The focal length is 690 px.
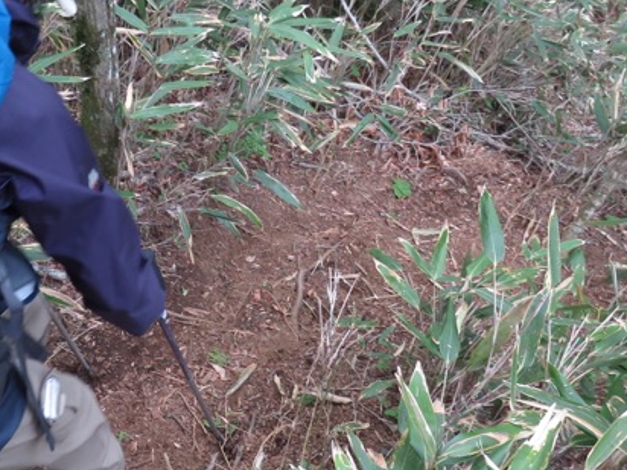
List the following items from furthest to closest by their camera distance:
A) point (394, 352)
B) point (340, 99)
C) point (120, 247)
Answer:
point (340, 99)
point (394, 352)
point (120, 247)

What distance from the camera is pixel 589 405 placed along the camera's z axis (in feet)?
6.33

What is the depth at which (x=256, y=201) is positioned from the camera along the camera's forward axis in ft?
10.0

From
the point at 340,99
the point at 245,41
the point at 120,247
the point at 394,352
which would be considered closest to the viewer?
the point at 120,247

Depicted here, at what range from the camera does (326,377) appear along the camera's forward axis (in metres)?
2.44

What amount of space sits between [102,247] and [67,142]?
247 mm

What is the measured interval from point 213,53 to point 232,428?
1.32 metres

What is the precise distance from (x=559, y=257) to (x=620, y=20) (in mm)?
3074

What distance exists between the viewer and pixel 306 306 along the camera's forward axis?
2.77 metres

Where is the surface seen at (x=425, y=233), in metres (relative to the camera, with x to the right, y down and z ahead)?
(0.44, 0.00, 2.94)

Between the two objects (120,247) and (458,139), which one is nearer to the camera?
(120,247)

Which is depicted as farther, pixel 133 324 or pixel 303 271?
pixel 303 271

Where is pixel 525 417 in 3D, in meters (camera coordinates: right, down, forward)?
(0.50, 0.44, 1.73)

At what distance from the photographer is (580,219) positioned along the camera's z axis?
3594 millimetres

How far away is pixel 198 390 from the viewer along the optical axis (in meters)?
2.30

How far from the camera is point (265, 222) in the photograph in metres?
3.01

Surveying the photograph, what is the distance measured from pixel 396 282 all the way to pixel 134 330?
0.98 meters

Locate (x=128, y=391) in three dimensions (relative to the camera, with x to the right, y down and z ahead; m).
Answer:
(-0.65, 0.55, 2.32)

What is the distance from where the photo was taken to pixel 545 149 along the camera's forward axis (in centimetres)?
408

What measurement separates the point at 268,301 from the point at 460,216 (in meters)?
1.25

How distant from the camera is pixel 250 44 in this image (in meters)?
2.76

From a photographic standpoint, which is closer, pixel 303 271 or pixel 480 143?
pixel 303 271

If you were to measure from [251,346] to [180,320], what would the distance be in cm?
29
